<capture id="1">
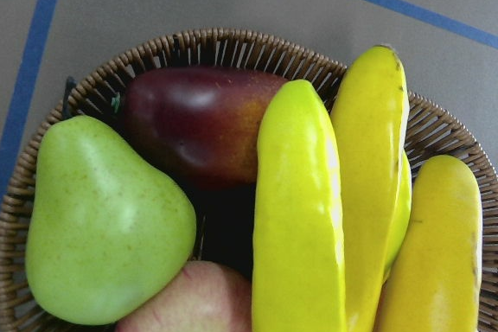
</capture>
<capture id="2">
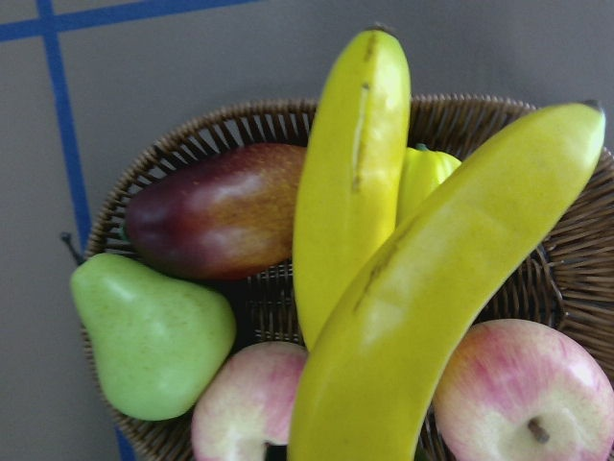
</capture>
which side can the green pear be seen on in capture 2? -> left
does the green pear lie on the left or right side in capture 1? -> left
